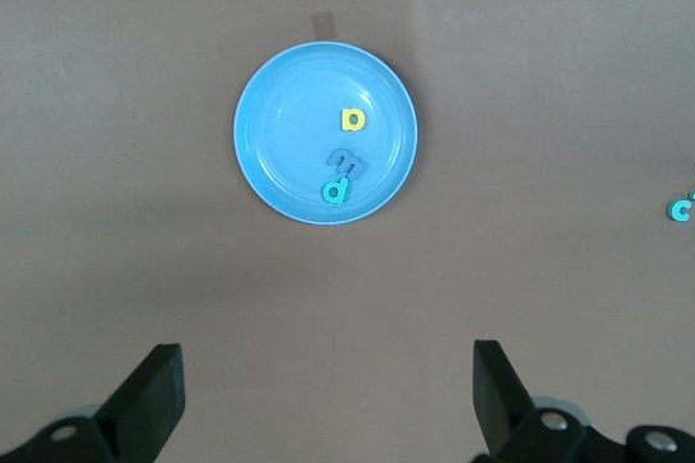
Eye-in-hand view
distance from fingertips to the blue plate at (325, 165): 39 cm
